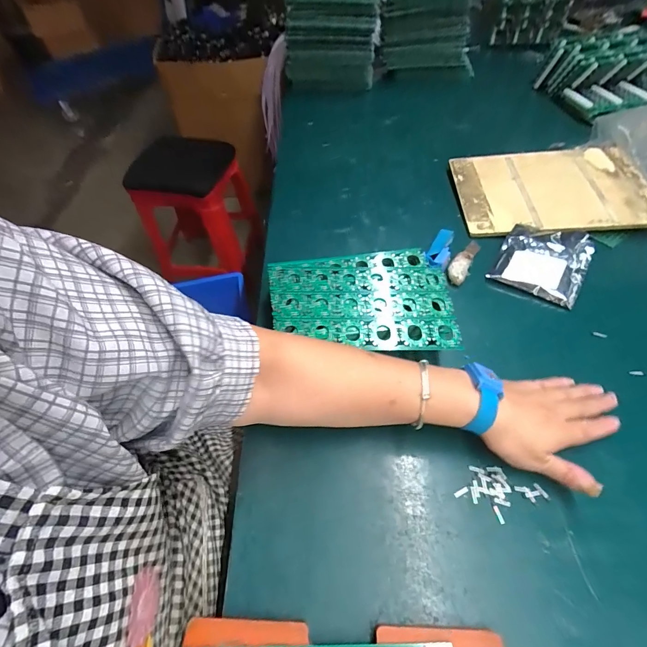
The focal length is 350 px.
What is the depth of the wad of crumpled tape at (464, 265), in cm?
51.5
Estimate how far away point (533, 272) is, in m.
0.487
